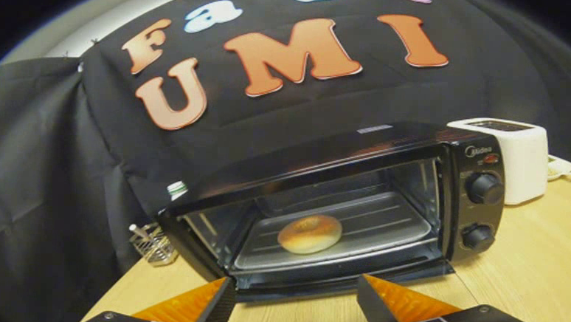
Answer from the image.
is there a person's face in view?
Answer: No, none visible.
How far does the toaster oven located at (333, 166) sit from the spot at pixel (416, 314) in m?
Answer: 0.141 meters
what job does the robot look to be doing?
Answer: It looks to be putting a bun into a toaster oven or taking one out.
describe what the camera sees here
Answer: A gripper with orange-tipped fingers faces an open black toaster oven with a bun inside, on a wooden table in front of a black cloth with large letters on it.
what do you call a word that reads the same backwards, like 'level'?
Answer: It's called a palindrome.
